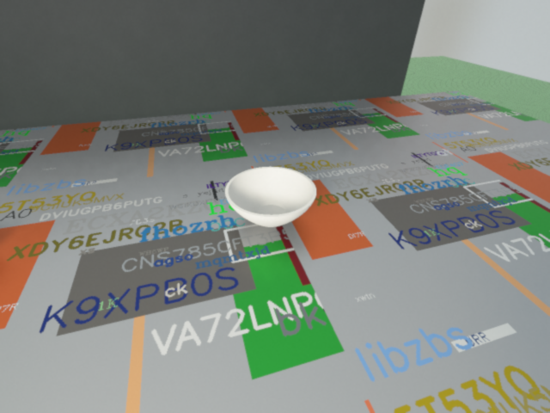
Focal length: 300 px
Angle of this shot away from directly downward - 54 degrees
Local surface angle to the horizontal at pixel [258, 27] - 90 degrees
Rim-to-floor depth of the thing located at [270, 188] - 30 mm
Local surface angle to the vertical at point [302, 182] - 26 degrees
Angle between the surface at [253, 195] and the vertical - 43 degrees
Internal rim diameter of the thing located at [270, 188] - 77 mm
